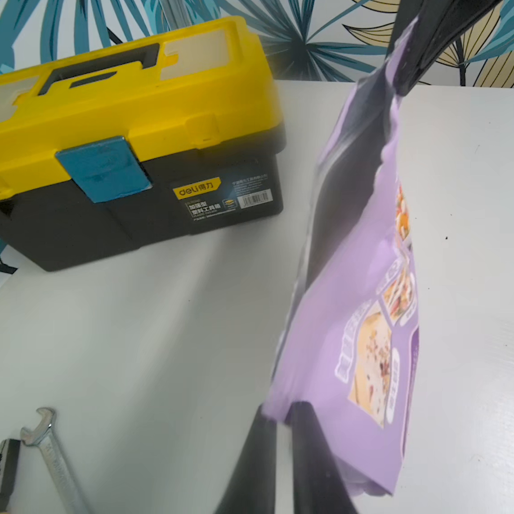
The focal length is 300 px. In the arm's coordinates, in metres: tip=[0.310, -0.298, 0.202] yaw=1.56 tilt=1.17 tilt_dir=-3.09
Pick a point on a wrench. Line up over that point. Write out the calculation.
Wrench: at (39, 438)
Where the gripper would land: (284, 413)
Error right in the image ≈ -0.256 m
Error up in the image ≈ 0.027 m, after correcting for the viewing angle (in raw pixels, the point is below the landing spot)
Image right, in the arm's axes = (cos(yaw), sin(yaw)) = (cos(1.56), sin(1.56)) = (0.011, 1.000)
Image up, in the arm's axes = (-sin(yaw), cos(yaw)) = (-1.000, 0.011)
Move = error right * image right + error up * image up = -0.256 * (0.011, 1.000) + 0.027 * (-1.000, 0.011) = (-0.030, -0.256) m
Goal = tip + move = (0.310, -0.298) + (-0.030, -0.256) = (0.280, -0.554) m
Distance to move = sqrt((-0.030)^2 + (-0.256)^2) = 0.258 m
Lined up to begin with (within 0.02 m)? 0.258 >= 0.02, so no
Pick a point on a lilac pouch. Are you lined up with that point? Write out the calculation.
Lilac pouch: at (348, 350)
Where the gripper would land: (284, 413)
Error right in the image ≈ 0.023 m
Error up in the image ≈ 0.020 m
Image right, in the arm's axes = (cos(yaw), sin(yaw)) = (cos(1.56), sin(1.56)) = (0.011, 1.000)
Image up, in the arm's axes = (-sin(yaw), cos(yaw)) = (-1.000, 0.011)
Move = error right * image right + error up * image up = 0.023 * (0.011, 1.000) + 0.020 * (-1.000, 0.011) = (-0.020, 0.023) m
Goal = tip + move = (0.310, -0.298) + (-0.020, 0.023) = (0.290, -0.275) m
Distance to move = sqrt((-0.020)^2 + 0.023^2) = 0.030 m
Lined up (within 0.02 m)? 0.030 >= 0.02, so no
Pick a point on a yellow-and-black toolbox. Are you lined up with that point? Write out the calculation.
Yellow-and-black toolbox: at (108, 151)
Where the gripper would land: (284, 413)
Error right in the image ≈ -0.171 m
Error up in the image ≈ 0.220 m
Image right, in the arm's axes = (cos(yaw), sin(yaw)) = (cos(1.56), sin(1.56)) = (0.011, 1.000)
Image up, in the arm's axes = (-sin(yaw), cos(yaw)) = (-1.000, 0.011)
Move = error right * image right + error up * image up = -0.171 * (0.011, 1.000) + 0.220 * (-1.000, 0.011) = (-0.222, -0.169) m
Goal = tip + move = (0.310, -0.298) + (-0.222, -0.169) = (0.088, -0.467) m
Distance to move = sqrt((-0.222)^2 + (-0.169)^2) = 0.279 m
Lined up (within 0.02 m)? 0.279 >= 0.02, so no
